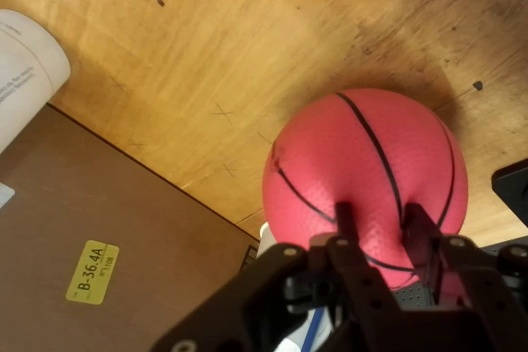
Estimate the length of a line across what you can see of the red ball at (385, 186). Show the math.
True size ≈ 10.7 cm
Edges: (274, 142), (463, 218)
Apparent size = √((463 − 274)² + (218 − 142)²) = 204 px
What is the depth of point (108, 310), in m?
0.283
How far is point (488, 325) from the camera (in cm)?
8.0
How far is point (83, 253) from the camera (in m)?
0.286
